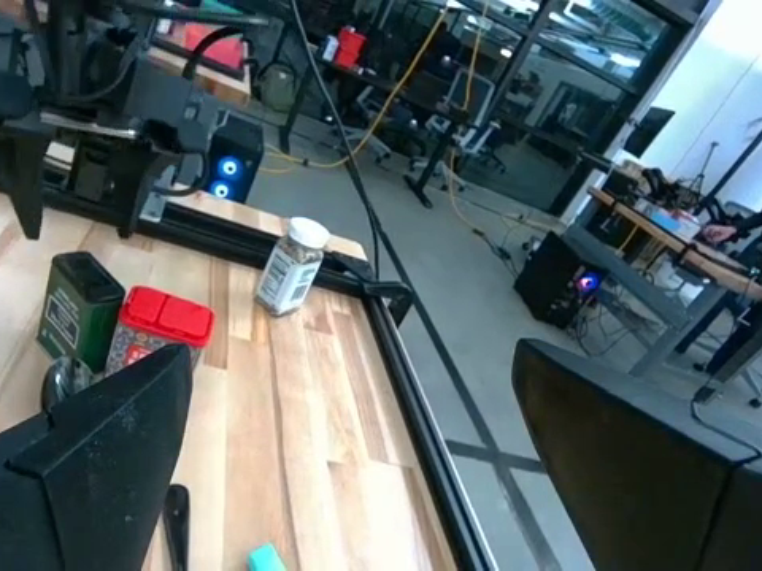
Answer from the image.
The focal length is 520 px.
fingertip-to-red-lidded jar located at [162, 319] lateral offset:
left: 12.1 cm
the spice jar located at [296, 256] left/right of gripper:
left
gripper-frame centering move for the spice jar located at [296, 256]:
left: 3.3 cm, down: 11.1 cm
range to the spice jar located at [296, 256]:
55.0 cm
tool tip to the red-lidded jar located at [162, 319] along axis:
24.2 cm
